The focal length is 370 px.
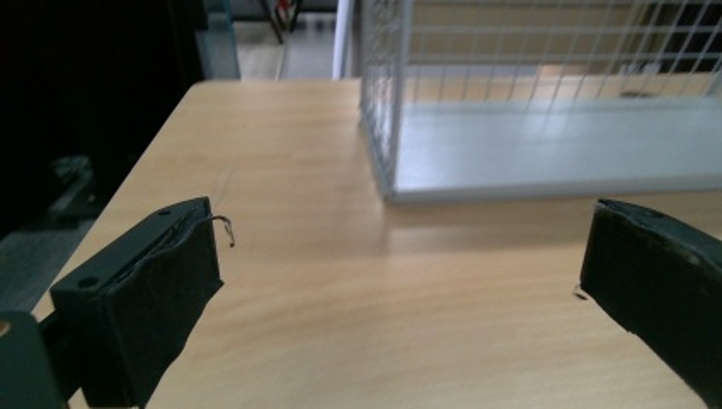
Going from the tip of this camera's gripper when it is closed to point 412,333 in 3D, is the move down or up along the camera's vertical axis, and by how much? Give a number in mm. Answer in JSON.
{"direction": "down", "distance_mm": 58}

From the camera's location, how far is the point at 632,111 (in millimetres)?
402

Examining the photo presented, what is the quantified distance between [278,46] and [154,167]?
3185mm

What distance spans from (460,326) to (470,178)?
0.435 feet

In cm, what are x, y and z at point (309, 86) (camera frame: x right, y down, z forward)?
(-6.4, -14.5, 45.2)

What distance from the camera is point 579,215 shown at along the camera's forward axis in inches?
10.46

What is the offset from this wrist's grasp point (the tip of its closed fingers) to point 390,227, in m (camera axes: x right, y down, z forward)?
(0.010, 0.008, 0.138)

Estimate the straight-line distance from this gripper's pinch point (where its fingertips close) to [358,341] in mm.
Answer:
94

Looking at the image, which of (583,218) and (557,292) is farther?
(583,218)

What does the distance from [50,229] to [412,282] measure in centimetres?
131.6

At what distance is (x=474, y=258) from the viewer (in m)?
0.23

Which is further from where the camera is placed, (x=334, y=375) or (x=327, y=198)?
(x=327, y=198)

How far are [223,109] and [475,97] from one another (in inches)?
11.22

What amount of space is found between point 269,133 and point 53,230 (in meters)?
1.13

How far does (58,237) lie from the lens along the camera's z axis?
1077 millimetres

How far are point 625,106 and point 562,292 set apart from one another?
0.32 meters

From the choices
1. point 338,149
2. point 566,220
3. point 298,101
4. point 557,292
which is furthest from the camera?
point 298,101

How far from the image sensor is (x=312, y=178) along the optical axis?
296mm

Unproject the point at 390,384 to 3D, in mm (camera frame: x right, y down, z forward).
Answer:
(13, 82, 168)

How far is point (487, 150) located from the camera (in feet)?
1.06

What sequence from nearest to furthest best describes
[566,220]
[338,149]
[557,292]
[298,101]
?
[557,292], [566,220], [338,149], [298,101]

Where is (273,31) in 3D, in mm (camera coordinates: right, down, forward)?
(-845, -1665, 3538)

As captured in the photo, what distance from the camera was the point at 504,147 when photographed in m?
0.33

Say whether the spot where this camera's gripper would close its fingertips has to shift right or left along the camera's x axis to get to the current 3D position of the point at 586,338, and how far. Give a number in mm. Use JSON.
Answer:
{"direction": "right", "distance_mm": 106}

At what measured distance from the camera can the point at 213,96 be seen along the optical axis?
1.395 feet

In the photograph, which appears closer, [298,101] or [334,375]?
[334,375]

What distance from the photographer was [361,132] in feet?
1.18
